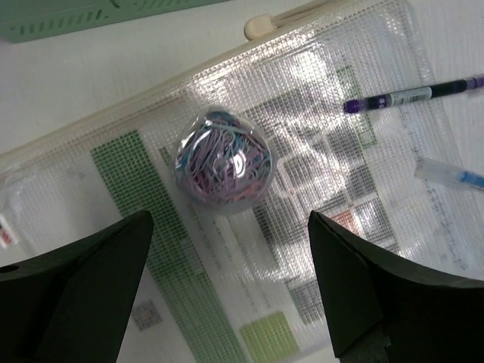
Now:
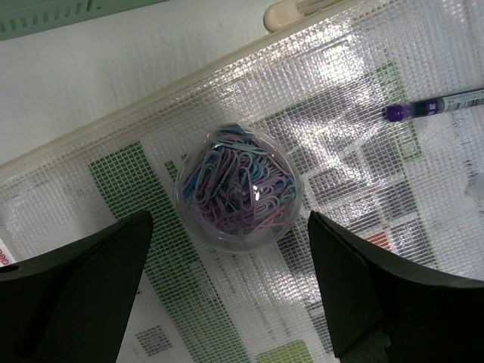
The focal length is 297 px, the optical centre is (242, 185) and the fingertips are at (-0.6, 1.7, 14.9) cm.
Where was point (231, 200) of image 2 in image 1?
[217, 172]
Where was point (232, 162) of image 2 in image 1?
[218, 140]
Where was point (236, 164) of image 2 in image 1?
[221, 142]
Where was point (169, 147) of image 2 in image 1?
[163, 135]
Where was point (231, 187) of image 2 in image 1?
[217, 160]
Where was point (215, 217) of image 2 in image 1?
[203, 187]
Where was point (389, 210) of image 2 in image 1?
[352, 190]
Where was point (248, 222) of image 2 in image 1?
[231, 191]
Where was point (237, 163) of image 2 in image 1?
[222, 141]
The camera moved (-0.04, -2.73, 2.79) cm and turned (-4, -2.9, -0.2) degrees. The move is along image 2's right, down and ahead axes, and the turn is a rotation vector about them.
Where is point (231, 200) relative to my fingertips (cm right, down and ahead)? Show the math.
Match in image 1: (217, 172)
Lens distortion: small
Corrected for the turn = (217, 172) rotated by (4, 2.9, 0.2) degrees = (232, 151)
Disparity in y = 151 - 200 = -49 px
Pixels from centre = 151 - 185 = -34 px
Depth = (focal length * move down - pixels from centre * move ahead) / disparity = (297 * (-2.73) - (-34) * 2.79) / (-49) = (-810.81 - (-94.86)) / (-49) = -715.95 / (-49) = 14.6 cm
Right of the camera = (x - centre x) * depth / focal length = (231 - 242) * 14.6 / 297 = -0.5 cm
Down from the camera = (y - centre y) * depth / focal length = (200 - 185) * 14.6 / 297 = 0.7 cm
From the fingertips = (right, down, depth) - fingertips = (-0.5, 0.7, 14.6) - (-0.6, 1.7, 14.9) = (0.1, -1.0, -0.3) cm
Would the fingertips close on that exact spot? maybe
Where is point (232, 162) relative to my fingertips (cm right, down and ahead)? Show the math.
Match in image 1: (218, 140)
Lens distortion: small
Corrected for the turn = (218, 140) rotated by (4, 2.9, 0.2) degrees = (233, 119)
Disparity in y = 119 - 162 = -43 px
Pixels from centre = 119 - 185 = -66 px
Depth = (focal length * move down - pixels from centre * move ahead) / disparity = (297 * (-2.73) - (-66) * 2.79) / (-43) = (-810.81 - (-184.14)) / (-43) = -626.67 / (-43) = 14.6 cm
Right of the camera = (x - centre x) * depth / focal length = (232 - 242) * 14.6 / 297 = -0.5 cm
Down from the camera = (y - centre y) * depth / focal length = (162 - 185) * 14.6 / 297 = -1.1 cm
From the fingertips = (right, down, depth) - fingertips = (-0.5, -1.1, 14.6) - (-0.6, 1.7, 14.9) = (0.1, -2.8, -0.3) cm
Would the fingertips close on that exact spot? no
